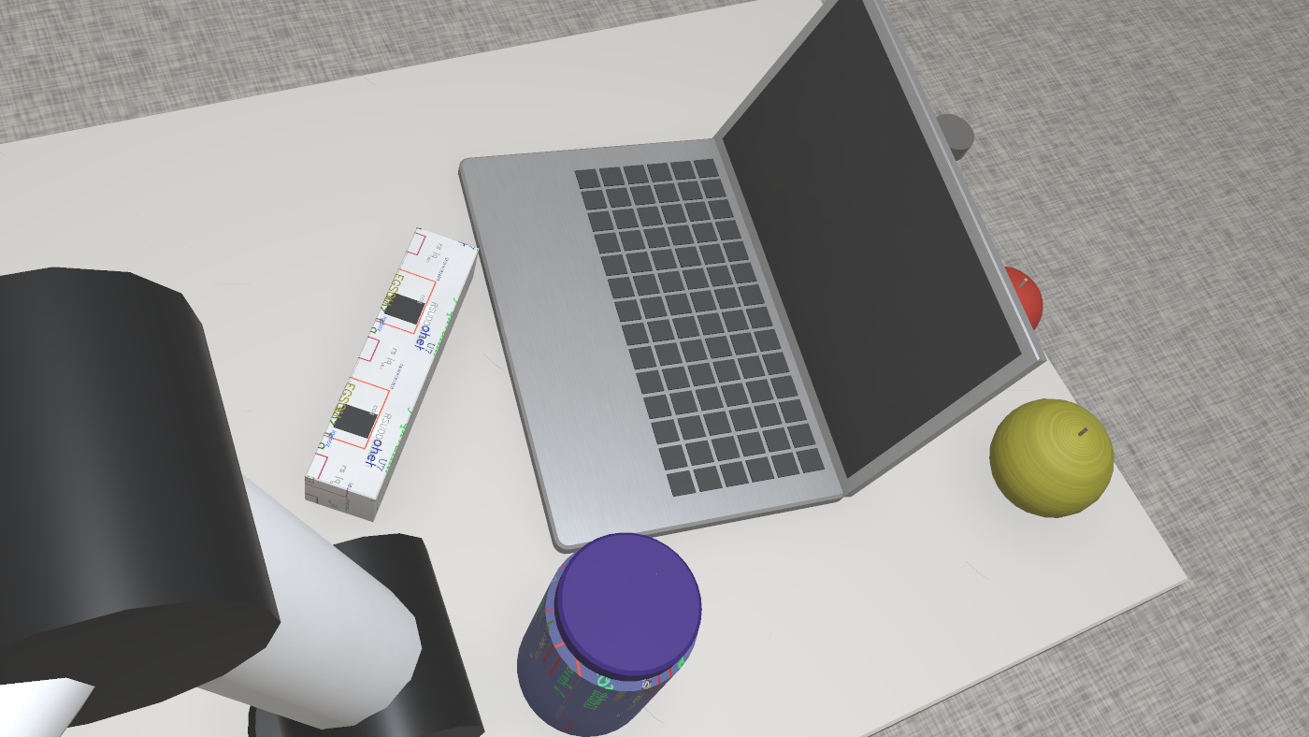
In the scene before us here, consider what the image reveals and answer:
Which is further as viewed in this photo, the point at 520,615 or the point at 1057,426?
the point at 1057,426

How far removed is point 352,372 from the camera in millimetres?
773

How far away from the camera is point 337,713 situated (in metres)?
0.513

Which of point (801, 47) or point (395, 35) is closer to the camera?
point (801, 47)

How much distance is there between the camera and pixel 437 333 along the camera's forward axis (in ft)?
2.626

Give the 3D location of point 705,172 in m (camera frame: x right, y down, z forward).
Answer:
(0.039, -0.149, 0.949)

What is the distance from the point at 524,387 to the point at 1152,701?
1437 millimetres

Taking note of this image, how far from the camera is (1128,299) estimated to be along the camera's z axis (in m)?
2.261

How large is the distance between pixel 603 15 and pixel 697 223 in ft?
4.831

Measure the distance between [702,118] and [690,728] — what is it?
0.479 m

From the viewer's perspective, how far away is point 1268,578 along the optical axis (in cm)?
204.2

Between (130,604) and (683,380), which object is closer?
(130,604)

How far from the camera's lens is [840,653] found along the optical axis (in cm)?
80.2

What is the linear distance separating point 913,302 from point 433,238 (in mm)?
318

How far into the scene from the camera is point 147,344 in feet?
1.077

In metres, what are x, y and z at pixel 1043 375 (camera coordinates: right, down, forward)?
(0.296, 0.005, 0.949)

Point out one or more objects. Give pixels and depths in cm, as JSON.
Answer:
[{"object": "box", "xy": [391, 377], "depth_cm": 77.8}, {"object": "jar", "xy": [609, 634], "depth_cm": 63.4}]

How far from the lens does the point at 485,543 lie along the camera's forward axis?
781 mm
